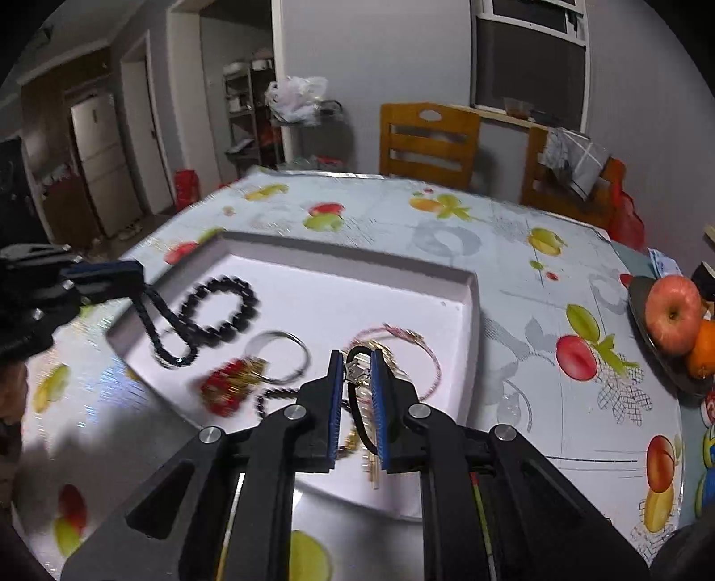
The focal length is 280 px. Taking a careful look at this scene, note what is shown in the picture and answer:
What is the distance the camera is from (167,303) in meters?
0.25

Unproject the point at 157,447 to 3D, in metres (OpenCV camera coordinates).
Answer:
(-0.146, 0.114, 0.140)

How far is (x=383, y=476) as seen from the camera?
0.443 feet

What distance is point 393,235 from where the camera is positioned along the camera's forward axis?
1.122 feet

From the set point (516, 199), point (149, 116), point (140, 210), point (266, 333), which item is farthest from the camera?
point (140, 210)

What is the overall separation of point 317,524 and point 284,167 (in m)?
1.39

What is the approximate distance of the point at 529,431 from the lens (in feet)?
0.48

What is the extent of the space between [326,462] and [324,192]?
17.97 inches

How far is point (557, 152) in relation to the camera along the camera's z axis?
66.6cm

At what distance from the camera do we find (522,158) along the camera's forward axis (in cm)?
89.3

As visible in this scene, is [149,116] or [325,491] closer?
[325,491]

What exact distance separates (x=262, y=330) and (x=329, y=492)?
0.472 feet

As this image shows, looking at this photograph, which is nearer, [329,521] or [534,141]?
[329,521]

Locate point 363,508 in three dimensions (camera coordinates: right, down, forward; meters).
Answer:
(0.005, 0.123, 0.122)

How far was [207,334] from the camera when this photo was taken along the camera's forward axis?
0.21 meters

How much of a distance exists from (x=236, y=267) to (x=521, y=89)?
1.28 meters

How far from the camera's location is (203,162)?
1947mm
